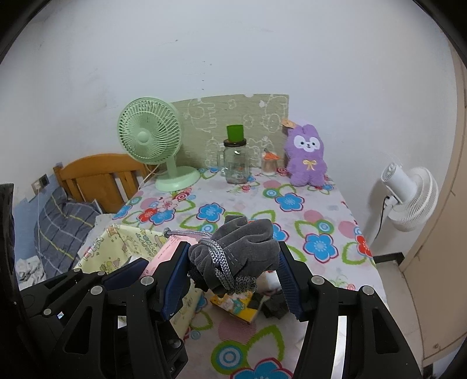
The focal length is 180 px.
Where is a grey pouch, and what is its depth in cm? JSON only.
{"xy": [242, 251], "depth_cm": 9.9}
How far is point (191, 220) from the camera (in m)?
0.459
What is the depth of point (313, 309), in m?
0.062
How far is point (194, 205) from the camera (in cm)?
51.8
